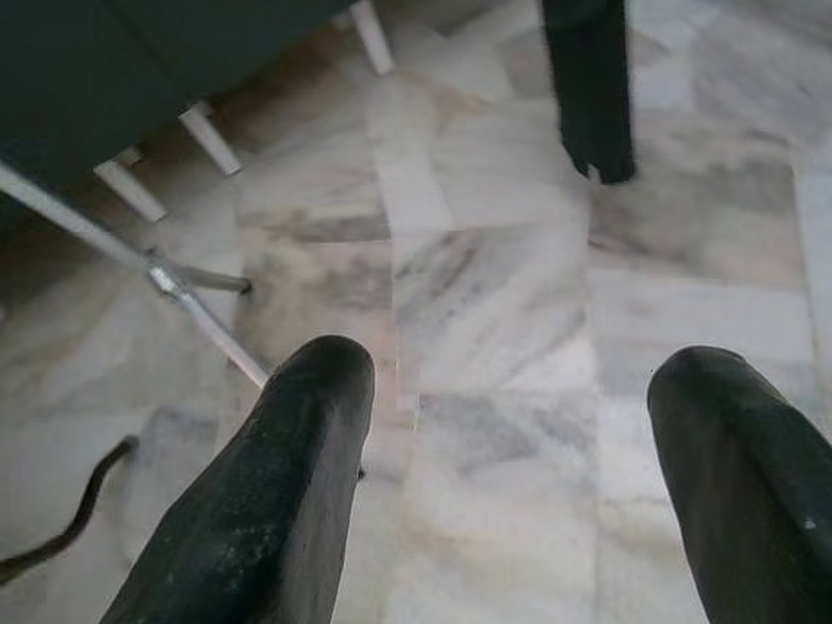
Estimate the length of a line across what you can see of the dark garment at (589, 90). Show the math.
Physical size ≈ 9.5 cm
Endpoints: (555, 92), (628, 88)
Size in the image = √((628 − 555)² + (92 − 88)²) = 73 px
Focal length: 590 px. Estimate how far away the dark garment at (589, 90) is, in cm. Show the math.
Depth = focal length × physical size / size in the image = 590 × 9.5 / 73 = 76.8 cm
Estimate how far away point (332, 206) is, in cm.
112.7
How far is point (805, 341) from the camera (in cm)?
78.4
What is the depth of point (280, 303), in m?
1.041
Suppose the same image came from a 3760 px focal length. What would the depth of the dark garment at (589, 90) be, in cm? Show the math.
Depth = focal length × physical size / size in the image = 3760 × 9.5 / 73 = 489.3 cm
